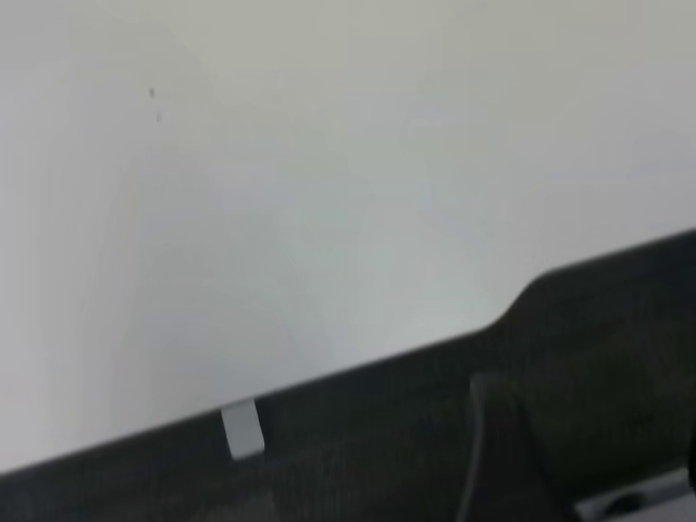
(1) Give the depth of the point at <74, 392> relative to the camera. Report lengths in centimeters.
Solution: 44.6 centimeters
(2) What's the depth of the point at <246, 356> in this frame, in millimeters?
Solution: 452 millimeters
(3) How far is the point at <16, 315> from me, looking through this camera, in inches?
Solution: 18.1 inches
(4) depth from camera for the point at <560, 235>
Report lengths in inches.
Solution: 18.7 inches
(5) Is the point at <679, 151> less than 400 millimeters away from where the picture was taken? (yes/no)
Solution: No
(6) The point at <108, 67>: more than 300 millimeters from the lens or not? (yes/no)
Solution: Yes
